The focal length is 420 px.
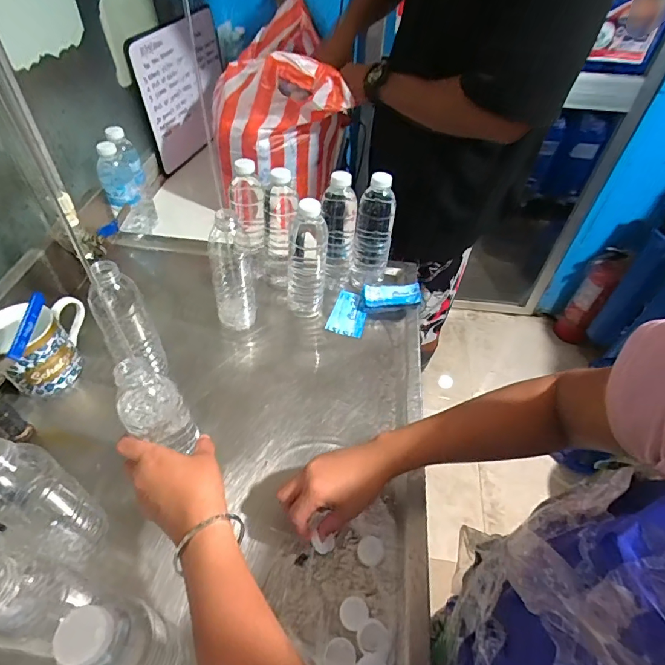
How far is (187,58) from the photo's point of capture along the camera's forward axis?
1.063 m

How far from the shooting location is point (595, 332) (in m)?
1.842

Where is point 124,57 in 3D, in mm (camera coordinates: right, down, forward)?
(-432, -571, 869)

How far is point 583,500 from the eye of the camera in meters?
0.267

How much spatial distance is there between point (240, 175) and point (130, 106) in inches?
18.60

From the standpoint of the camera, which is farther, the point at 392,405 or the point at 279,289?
the point at 279,289

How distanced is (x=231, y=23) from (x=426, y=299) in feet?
3.309

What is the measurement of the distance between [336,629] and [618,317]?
6.077 ft

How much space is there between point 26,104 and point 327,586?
0.793m

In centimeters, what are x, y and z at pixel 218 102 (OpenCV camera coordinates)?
(-23.4, -47.3, 86.2)

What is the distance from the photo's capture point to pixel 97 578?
46.5 centimetres

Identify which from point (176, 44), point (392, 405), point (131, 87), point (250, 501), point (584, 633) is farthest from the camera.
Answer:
point (176, 44)

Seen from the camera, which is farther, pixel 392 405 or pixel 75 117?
pixel 75 117

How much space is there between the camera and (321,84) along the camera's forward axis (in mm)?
801

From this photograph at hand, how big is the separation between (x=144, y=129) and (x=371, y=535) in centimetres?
99.1

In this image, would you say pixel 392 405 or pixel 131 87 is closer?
pixel 392 405

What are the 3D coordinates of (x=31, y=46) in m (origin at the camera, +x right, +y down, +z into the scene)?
(-0.459, -0.437, 0.640)

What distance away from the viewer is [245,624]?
29.3 cm

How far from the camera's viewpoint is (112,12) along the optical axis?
33.29 inches

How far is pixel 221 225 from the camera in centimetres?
56.8

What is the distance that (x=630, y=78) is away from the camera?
1333mm

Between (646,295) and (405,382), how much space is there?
1558 mm

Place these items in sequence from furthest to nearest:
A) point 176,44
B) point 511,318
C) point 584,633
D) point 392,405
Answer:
point 511,318, point 176,44, point 392,405, point 584,633
